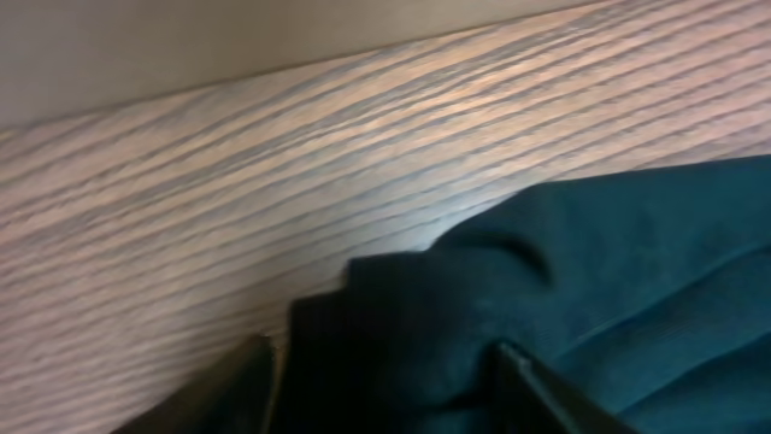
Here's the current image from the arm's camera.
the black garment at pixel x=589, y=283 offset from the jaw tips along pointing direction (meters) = 0.027
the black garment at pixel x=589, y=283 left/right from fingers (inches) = right by 2.5
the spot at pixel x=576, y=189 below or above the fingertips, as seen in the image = above
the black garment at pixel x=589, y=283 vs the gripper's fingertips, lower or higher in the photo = higher
